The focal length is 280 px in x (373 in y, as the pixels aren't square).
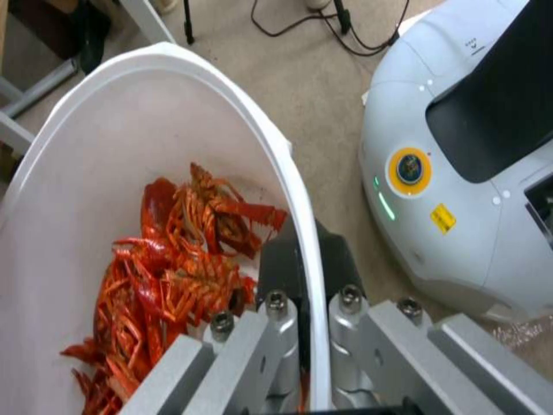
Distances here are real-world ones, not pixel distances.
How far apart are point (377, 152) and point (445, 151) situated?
135 millimetres

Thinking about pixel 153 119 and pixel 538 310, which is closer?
pixel 153 119

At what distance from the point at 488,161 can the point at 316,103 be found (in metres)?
0.581

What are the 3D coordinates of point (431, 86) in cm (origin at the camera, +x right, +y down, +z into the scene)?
(34.9, -20.2, 61.8)

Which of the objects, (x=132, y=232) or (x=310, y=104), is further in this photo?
(x=310, y=104)

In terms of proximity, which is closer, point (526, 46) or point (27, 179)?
point (27, 179)

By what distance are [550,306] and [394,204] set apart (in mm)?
295

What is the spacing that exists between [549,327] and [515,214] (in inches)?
12.39

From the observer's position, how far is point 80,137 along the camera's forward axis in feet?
0.636

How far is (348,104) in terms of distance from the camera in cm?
97.0

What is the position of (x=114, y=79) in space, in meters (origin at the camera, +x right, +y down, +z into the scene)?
(-0.099, -0.060, 0.175)

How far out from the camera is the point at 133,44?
149.6 cm

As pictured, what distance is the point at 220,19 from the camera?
1.303m

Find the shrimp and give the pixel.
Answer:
(172, 271)

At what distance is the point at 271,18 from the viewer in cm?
121.0

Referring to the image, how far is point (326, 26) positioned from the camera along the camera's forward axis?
110.5cm

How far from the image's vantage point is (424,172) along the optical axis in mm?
568

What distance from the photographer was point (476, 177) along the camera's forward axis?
53.6 cm
